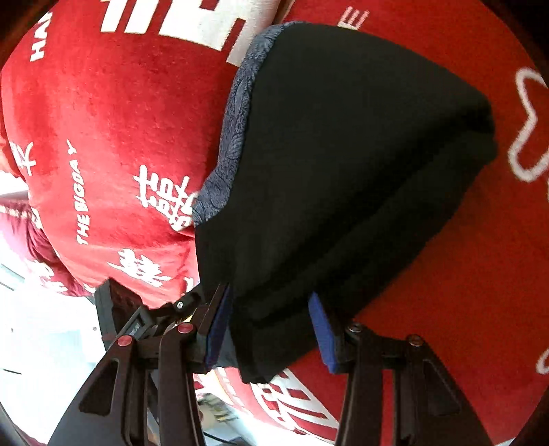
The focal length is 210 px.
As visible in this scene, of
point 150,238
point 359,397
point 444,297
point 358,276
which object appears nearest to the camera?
point 359,397

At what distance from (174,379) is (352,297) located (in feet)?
0.314

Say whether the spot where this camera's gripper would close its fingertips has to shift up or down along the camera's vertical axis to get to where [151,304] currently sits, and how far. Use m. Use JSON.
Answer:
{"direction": "down", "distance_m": 0.310}

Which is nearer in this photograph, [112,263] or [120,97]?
[120,97]

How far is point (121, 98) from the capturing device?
19.0cm

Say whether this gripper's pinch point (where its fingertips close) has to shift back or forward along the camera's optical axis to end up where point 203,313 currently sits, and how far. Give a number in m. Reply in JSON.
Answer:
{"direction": "back", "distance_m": 0.038}

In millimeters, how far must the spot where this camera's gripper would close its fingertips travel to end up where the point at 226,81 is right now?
224

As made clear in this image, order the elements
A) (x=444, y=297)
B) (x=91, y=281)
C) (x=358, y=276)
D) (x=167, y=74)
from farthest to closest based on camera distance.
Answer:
(x=91, y=281), (x=167, y=74), (x=358, y=276), (x=444, y=297)

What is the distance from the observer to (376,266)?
0.319 ft

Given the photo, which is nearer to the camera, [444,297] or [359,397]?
[359,397]

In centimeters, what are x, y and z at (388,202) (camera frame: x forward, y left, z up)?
(8.8, -5.6, 1.4)

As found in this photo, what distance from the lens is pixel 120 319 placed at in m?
0.191

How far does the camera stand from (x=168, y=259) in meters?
0.532

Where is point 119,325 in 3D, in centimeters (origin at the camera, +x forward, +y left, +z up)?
(18.4, 17.4, -10.7)

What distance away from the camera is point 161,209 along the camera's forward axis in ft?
1.300

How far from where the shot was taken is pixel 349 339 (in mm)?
74

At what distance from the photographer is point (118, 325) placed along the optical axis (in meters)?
0.182

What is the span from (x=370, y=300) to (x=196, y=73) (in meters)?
0.267

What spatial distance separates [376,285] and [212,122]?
25.4 centimetres

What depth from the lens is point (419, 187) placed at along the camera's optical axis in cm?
7.6

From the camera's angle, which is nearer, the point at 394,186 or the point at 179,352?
the point at 179,352

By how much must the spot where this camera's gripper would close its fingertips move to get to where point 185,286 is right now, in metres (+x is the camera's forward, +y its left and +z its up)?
(0.622, 0.324, -0.167)

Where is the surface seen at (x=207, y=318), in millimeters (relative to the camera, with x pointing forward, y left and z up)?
(86, 27, -38)

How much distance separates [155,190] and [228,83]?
0.236 m

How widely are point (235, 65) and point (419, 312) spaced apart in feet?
0.871

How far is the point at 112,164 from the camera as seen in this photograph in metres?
0.283

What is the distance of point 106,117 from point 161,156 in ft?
0.386
